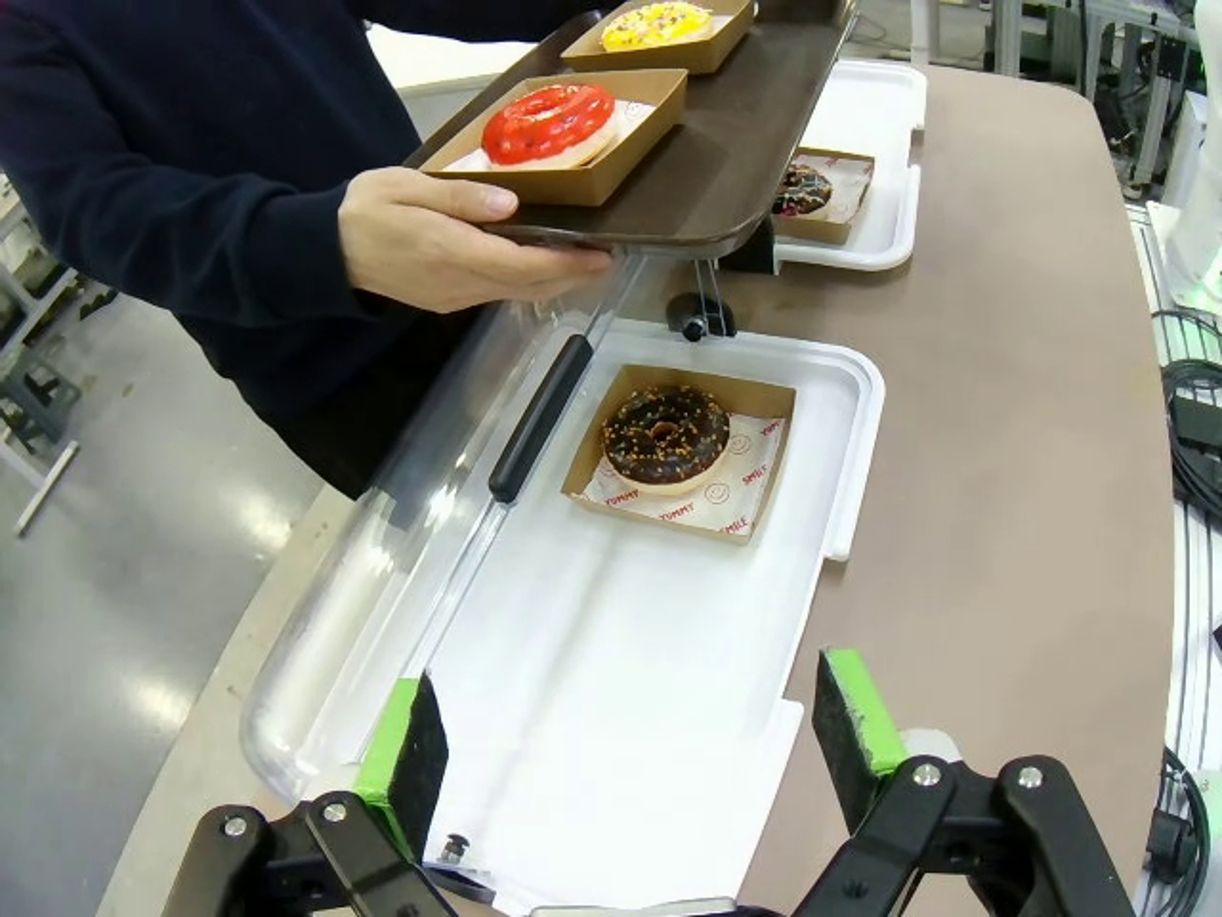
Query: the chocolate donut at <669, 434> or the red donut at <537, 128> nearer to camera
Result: the red donut
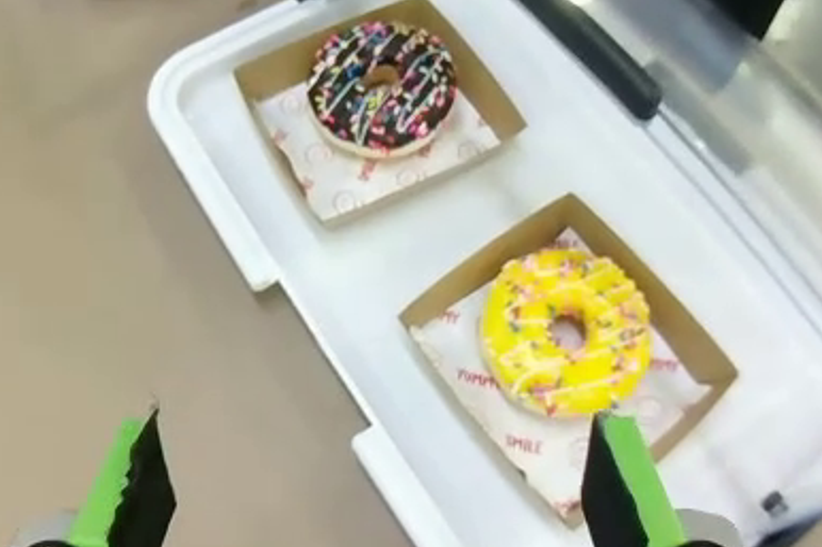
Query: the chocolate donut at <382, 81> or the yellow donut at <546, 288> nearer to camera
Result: the yellow donut
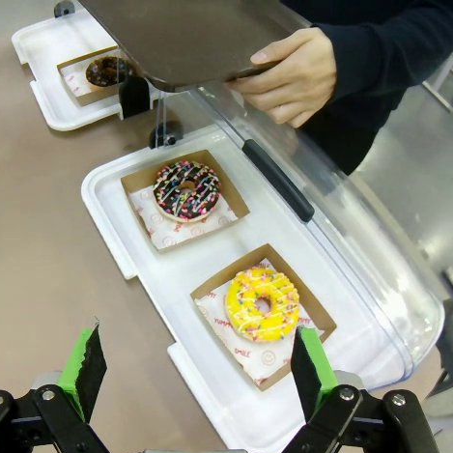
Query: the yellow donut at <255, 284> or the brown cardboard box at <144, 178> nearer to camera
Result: the yellow donut
